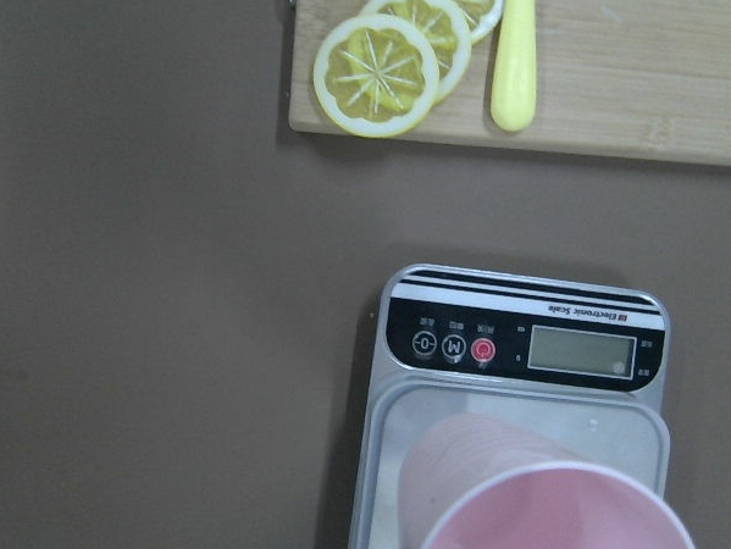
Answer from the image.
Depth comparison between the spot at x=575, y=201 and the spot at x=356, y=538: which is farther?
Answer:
Between the spot at x=575, y=201 and the spot at x=356, y=538, the object deeper in the scene is the spot at x=575, y=201.
